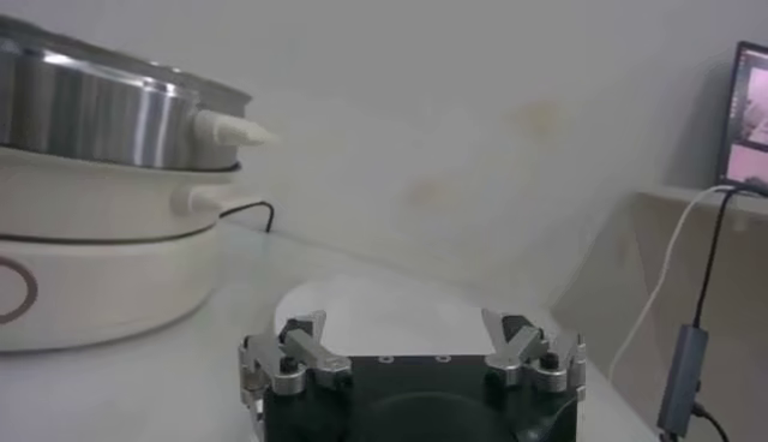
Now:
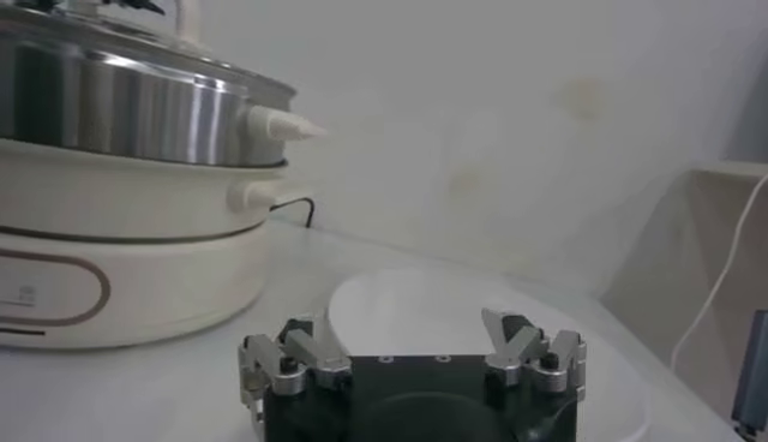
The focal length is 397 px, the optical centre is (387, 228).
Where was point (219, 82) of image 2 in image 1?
[168, 86]
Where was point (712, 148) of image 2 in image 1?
[651, 172]
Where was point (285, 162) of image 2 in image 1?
[237, 167]
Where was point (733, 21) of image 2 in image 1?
[670, 57]
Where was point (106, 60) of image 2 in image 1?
[47, 58]
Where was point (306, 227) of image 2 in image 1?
[265, 231]
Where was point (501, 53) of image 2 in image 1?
[461, 70]
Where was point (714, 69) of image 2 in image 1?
[654, 99]
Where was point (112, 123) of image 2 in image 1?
[50, 121]
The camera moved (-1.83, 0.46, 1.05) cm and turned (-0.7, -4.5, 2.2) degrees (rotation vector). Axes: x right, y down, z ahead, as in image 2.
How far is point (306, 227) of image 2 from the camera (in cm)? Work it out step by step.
Same point in image 1: (265, 231)
Lens distortion: small
Corrected for the turn = (265, 231) rotated by (0.7, 4.5, -2.2) degrees = (298, 230)
Parallax in x = 298 − 306 = -8 px, too small to triangulate
Estimated depth ≈ 71.8 cm
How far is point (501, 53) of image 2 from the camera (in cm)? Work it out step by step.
Same point in image 1: (461, 70)
Lens distortion: small
Corrected for the turn = (461, 70) rotated by (0.7, 4.5, -2.2) degrees = (488, 58)
Parallax in x = 488 − 501 = -13 px
Pixels from centre = 488 − 387 = 101 px
Depth = (focal length × move right − pixels from centre × move ahead) / parallax = (397 × (-1.83) − 101 × 1.05) / (-13) = (-726.51 − 106.05) / (-13) = -832.56 / (-13) = 64.0 cm
